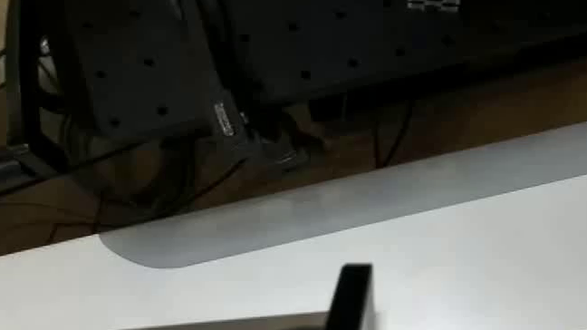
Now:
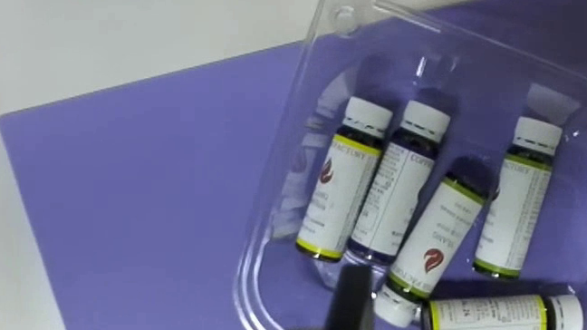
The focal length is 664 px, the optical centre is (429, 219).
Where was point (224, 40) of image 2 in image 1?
[586, 321]
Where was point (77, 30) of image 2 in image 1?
[486, 313]
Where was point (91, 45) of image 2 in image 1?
[494, 323]
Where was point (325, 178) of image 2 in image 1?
out of view
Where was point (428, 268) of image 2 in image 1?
out of view
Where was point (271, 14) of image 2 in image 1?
out of view
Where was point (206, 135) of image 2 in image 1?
out of view
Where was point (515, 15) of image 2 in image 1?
out of view
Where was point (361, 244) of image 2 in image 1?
out of view
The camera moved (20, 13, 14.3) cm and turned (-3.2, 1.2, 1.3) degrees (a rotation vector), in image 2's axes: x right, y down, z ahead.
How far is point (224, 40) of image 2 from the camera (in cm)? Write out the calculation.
Match in image 1: (586, 321)
Lens distortion: small
With the camera's turn undone = (586, 321) rotated by (3.2, -1.2, -1.3) degrees = (572, 280)
Parallax in x = 572 - 224 = 348 px
Pixels from centre = 572 - 429 = 143 px
Depth = (focal length * move right - pixels from centre * move ahead) / parallax = (664 * 20 - 143 * 14.3) / 348 = (13280 - 2044.9) / 348 = 11235.1 / 348 = 32.3 cm
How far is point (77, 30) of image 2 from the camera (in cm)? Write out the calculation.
Match in image 1: (486, 313)
Lens distortion: small
With the camera's turn undone = (486, 313) rotated by (3.2, -1.2, -1.3) degrees = (473, 274)
Parallax in x = 473 - 77 = 396 px
Pixels from centre = 473 - 429 = 44 px
Depth = (focal length * move right - pixels from centre * move ahead) / parallax = (664 * 20 - 44 * 14.3) / 396 = (13280 - 629.2) / 396 = 12650.8 / 396 = 31.9 cm
